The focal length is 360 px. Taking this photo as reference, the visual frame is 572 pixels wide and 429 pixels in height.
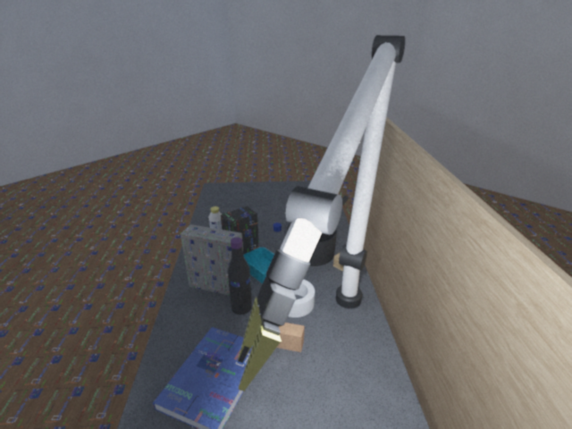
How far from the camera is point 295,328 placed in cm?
91.0

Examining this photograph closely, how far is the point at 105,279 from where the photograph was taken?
217.1cm

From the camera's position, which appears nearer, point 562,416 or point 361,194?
point 562,416

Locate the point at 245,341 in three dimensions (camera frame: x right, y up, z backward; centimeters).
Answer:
(-6.2, -19.4, -55.5)

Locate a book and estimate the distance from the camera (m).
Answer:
(206, 382), 0.812 m

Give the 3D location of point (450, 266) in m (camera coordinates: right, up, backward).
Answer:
(0.475, -0.152, -1.056)

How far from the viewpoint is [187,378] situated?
0.822 meters

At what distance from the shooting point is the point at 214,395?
2.577ft

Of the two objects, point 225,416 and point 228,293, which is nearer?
point 225,416

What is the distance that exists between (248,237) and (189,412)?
564mm

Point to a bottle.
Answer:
(239, 280)

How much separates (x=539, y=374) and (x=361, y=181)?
539 millimetres

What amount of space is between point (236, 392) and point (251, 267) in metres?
0.430

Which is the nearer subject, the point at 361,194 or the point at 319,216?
the point at 319,216

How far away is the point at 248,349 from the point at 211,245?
0.505 m

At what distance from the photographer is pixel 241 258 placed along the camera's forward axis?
0.957 m

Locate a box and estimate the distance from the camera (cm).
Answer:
[207, 257], 105.0 cm

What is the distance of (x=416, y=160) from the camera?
1.279m

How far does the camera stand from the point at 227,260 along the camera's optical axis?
1.031 meters

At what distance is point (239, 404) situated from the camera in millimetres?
793
